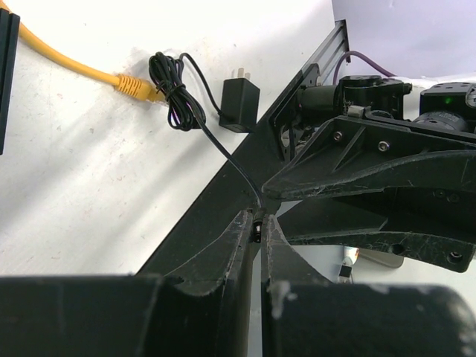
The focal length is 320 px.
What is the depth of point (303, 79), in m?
0.502
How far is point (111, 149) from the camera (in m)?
0.222
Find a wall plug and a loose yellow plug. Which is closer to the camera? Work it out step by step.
Wall plug: pixel (238, 104), depth ≈ 31.8 cm
Loose yellow plug: pixel (130, 85), depth ≈ 22.4 cm
Depths: 22.4 < 31.8
Closer to the camera: loose yellow plug
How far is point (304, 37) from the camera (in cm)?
51.3
